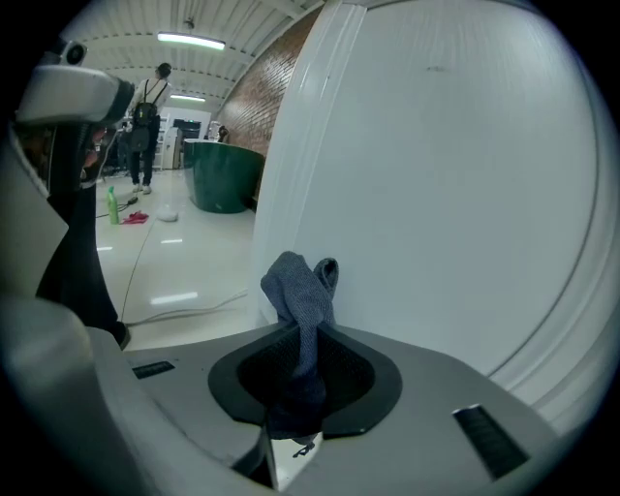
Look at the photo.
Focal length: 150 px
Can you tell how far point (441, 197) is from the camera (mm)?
Approx. 65 millimeters.
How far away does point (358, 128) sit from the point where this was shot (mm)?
Approx. 95 millimeters.
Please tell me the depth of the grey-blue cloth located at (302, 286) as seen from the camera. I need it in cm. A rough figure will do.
Approx. 11 centimeters.
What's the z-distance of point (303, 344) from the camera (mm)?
Approx. 93 millimeters.
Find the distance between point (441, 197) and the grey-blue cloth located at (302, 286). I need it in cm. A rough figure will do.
Approx. 11 centimeters.
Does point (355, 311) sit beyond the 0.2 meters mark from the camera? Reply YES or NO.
NO.
